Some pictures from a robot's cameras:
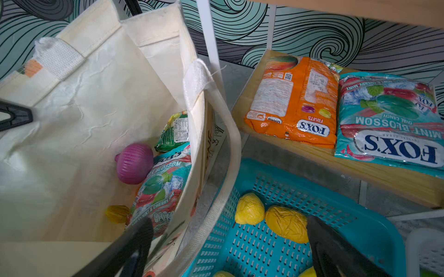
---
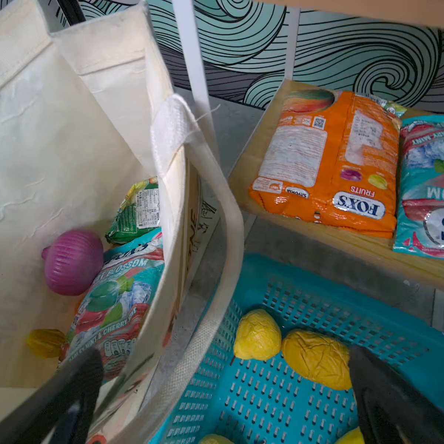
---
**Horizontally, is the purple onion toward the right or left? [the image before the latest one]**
left

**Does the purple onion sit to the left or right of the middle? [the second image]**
left

